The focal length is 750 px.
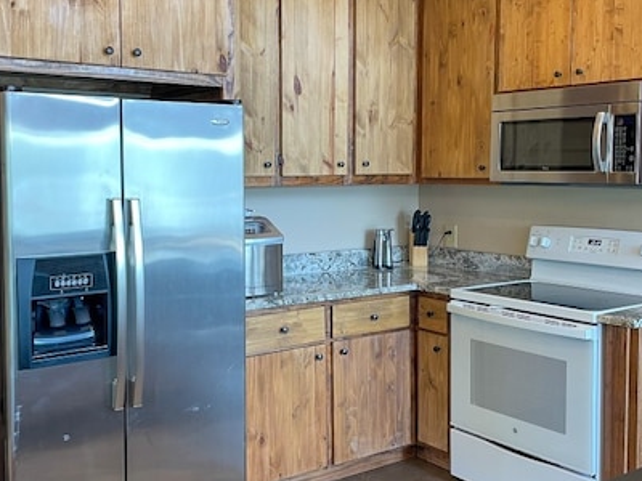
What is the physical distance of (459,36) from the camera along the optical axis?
383 centimetres

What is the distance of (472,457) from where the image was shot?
11.3 feet

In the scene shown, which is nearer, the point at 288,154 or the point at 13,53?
the point at 13,53

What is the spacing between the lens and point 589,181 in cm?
323

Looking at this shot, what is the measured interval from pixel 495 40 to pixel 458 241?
1.17m

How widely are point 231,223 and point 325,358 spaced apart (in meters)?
0.93

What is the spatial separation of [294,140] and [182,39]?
2.97ft

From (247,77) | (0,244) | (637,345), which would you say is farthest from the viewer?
(247,77)

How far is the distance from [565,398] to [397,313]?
0.90 metres

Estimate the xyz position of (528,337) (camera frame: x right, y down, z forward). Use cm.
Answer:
(85, 40, 315)

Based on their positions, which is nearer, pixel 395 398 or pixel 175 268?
pixel 175 268

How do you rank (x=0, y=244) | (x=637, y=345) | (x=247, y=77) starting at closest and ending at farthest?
(x=0, y=244)
(x=637, y=345)
(x=247, y=77)

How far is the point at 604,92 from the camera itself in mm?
3175

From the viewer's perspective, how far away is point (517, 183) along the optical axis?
3.62 meters

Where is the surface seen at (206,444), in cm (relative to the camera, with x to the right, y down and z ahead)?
(-43, 76, 279)

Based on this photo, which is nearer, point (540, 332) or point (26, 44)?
point (26, 44)

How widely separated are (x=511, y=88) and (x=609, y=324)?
126cm

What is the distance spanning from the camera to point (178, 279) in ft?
8.73

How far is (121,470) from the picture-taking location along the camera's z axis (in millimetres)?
2592

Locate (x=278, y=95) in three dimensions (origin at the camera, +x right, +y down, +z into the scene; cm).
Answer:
(-20, -68, 350)

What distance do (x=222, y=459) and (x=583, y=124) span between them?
2.04m

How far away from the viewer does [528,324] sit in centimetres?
311

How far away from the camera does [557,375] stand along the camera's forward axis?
3.06 metres
